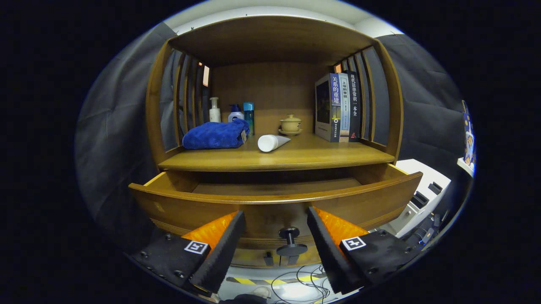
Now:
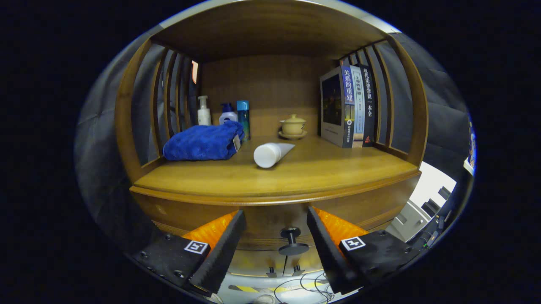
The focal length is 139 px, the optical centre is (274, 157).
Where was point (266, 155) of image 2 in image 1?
[267, 141]
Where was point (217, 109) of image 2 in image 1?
[226, 109]
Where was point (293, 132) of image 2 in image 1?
[290, 129]
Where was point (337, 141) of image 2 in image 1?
[327, 137]
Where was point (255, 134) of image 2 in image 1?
[258, 131]
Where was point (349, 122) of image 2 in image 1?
[335, 121]
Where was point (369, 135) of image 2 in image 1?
[355, 132]
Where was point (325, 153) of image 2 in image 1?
[314, 144]
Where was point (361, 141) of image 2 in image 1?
[347, 136]
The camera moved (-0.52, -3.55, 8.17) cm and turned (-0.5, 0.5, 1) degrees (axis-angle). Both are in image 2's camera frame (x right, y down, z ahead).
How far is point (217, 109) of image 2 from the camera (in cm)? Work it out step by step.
In image 1: (226, 109)
Lens distortion: too large to triangulate
Depth: about 48.1 cm
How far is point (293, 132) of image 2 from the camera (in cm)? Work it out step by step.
In image 1: (290, 129)
Lens distortion: small
Corrected for the turn = (290, 129) rotated by (0.5, -0.5, -1) degrees = (288, 127)
Parallax in x = 288 - 293 = -5 px, too small to triangulate
Depth: about 43.7 cm
